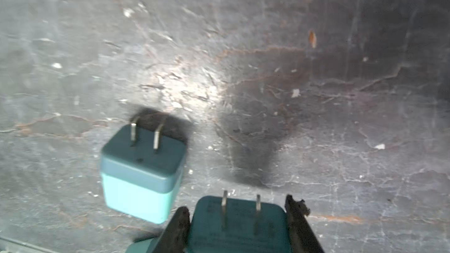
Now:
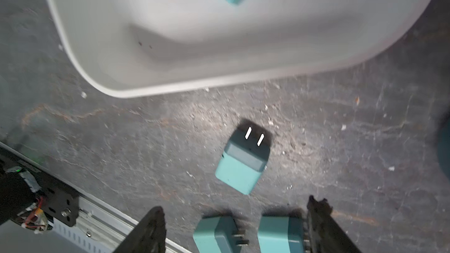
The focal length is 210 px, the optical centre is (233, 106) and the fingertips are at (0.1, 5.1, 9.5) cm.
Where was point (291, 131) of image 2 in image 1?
[212, 112]
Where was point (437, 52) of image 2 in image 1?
out of view
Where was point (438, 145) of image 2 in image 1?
out of view
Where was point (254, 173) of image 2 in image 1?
[159, 195]
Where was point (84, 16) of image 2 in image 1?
out of view
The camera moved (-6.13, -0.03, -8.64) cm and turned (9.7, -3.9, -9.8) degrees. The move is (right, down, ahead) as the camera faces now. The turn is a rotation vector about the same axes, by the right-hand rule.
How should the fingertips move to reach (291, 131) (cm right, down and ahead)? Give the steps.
In image 1: (212, 112)
Lens distortion: small
Corrected for the turn = (212, 112) rotated by (-9.7, 3.9, 9.8) degrees = (222, 145)
Disparity in x = 222 - 291 = -69 px
Pixels from centre = 222 - 233 = -11 px
Depth = (focal length × move right - pixels from centre × move ahead) / disparity = (210 × (-6.13) - (-11) × (-8.64)) / (-69) = (-1287.3 - 95.04) / (-69) = -1382.34 / (-69) = 20.0 cm
Right of the camera ≈ 5.5 cm
Down from the camera ≈ 2.1 cm
From the fingertips = (right, down, depth) - fingertips = (5.5, 2.1, 20.0) - (0.1, 5.1, 9.5) = (5.4, -3.0, 10.5) cm
Between the fingers? no
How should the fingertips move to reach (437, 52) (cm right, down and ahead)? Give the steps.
In image 1: out of view, so can't triangulate
Estimated depth ≈ 15.5 cm
Right of the camera ≈ 15.1 cm
Down from the camera ≈ -3.8 cm
From the fingertips = (right, down, depth) - fingertips = (15.1, -3.8, 15.5) - (0.1, 5.1, 9.5) = (15.0, -8.9, 6.0) cm
Between the fingers? no
